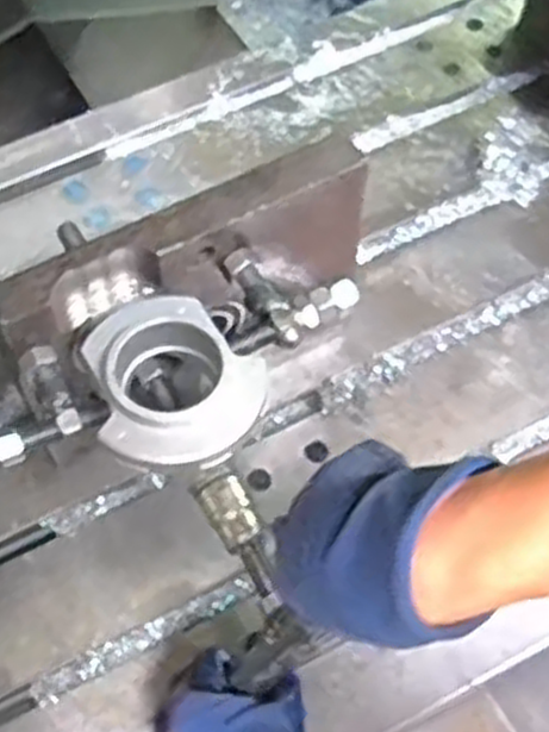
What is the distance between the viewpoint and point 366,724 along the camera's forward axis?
2.256 feet

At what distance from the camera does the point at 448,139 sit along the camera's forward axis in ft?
2.910

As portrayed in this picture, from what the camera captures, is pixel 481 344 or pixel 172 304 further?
pixel 481 344

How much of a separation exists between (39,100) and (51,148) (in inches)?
17.28

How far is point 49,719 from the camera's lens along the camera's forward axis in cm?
60.8

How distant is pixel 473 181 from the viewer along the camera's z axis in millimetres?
862

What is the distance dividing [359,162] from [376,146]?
292mm

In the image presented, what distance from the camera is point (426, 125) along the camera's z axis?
0.905 meters

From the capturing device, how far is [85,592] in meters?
0.659

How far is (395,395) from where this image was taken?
2.468 feet

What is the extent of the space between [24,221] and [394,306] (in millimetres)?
334

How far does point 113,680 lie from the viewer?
628 millimetres

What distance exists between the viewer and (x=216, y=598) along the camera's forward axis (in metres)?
0.665

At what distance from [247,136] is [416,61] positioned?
189 mm

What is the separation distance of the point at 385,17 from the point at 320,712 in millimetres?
671

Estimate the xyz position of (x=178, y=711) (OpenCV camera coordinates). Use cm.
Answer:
(-5.8, 20.8, 54.5)

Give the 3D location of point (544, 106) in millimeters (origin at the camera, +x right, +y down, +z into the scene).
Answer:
(254, -244, 929)

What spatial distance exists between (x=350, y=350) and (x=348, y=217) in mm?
164

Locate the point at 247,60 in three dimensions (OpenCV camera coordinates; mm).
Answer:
(-29, -295, 930)
